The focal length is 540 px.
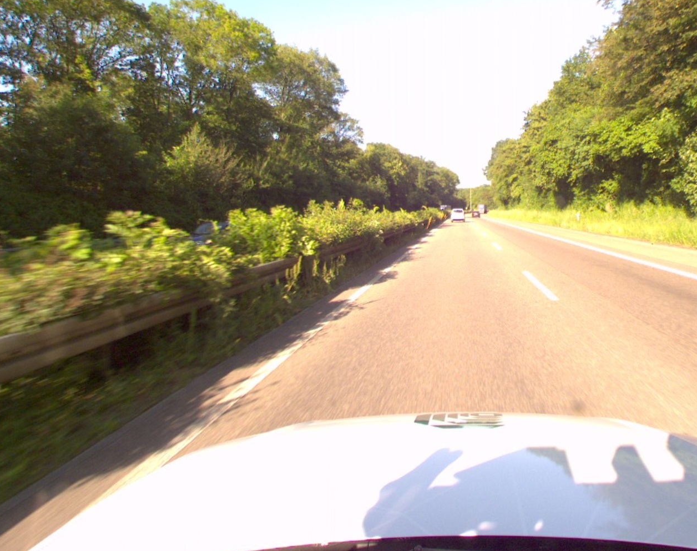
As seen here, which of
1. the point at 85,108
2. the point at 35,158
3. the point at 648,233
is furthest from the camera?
the point at 85,108

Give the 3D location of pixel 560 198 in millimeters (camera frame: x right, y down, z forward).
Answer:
(25625, -9004, 60776)

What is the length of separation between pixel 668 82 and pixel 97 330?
2440cm

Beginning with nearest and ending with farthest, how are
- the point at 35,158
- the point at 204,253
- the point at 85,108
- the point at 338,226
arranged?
the point at 204,253 → the point at 338,226 → the point at 35,158 → the point at 85,108

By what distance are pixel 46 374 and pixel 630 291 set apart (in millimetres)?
8401

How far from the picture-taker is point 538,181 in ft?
210

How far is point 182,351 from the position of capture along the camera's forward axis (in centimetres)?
592

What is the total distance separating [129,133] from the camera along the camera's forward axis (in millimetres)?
36612

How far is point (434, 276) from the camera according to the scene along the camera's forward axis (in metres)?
12.3

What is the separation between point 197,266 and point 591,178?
43.9 m

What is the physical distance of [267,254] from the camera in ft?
31.4

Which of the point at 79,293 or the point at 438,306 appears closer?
the point at 79,293

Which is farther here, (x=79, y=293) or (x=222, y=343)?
(x=222, y=343)

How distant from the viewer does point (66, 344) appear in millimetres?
4631

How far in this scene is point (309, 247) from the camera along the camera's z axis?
991cm

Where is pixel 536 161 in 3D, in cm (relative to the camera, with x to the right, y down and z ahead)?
(2031, -1195, 5441)

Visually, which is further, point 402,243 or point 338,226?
point 402,243

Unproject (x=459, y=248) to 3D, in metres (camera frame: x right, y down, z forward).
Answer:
(4.44, -1.04, 20.78)

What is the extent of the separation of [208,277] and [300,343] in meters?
1.28

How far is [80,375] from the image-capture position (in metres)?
4.69

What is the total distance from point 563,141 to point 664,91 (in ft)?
89.1

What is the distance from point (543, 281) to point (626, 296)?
7.23 feet

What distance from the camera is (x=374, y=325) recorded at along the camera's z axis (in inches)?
291
